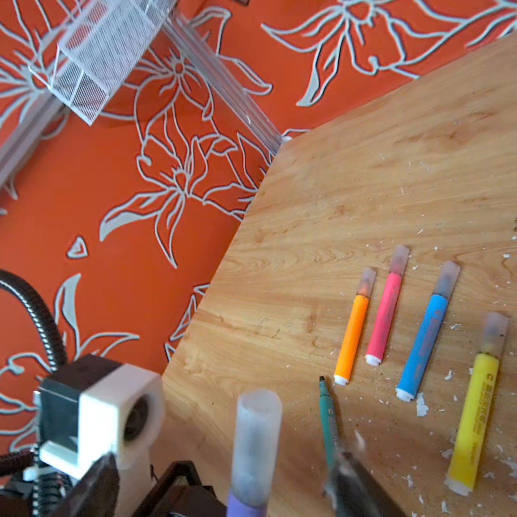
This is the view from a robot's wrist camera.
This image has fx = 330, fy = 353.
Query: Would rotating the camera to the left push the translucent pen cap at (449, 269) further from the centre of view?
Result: Yes.
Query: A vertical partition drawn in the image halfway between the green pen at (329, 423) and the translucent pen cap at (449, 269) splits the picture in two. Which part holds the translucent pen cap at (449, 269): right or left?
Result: Right.
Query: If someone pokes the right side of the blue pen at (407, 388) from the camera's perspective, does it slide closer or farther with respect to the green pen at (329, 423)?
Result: Closer.
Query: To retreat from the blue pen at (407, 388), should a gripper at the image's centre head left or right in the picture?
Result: Left.
